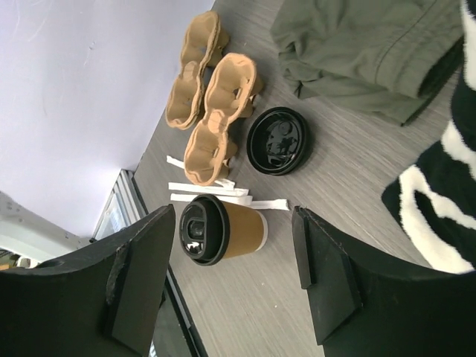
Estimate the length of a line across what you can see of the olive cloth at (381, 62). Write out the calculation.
True span ≈ 20.6 cm
Edges: (279, 62), (460, 62)
Span in the image = 460 − 279 = 181 px
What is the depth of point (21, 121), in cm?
62.9
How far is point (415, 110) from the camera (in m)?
0.277
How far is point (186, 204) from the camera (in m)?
0.568
